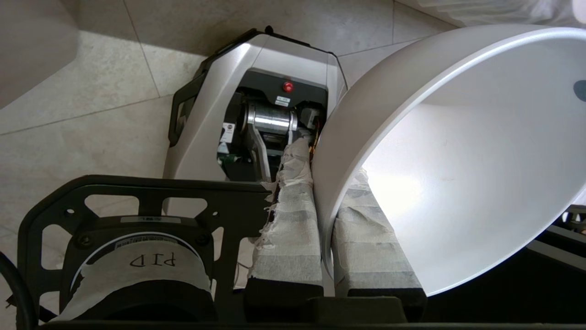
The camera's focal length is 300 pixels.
depth reading for the surface at (193, 162) (mm):
840
true distance the surface at (323, 34) to the surface at (193, 162) (mm):
644
true distance the surface at (113, 88) to the surface at (46, 140) (mm):
258
measured depth of the surface at (235, 97) (mm):
825
camera range to the surface at (113, 88) (mm):
910
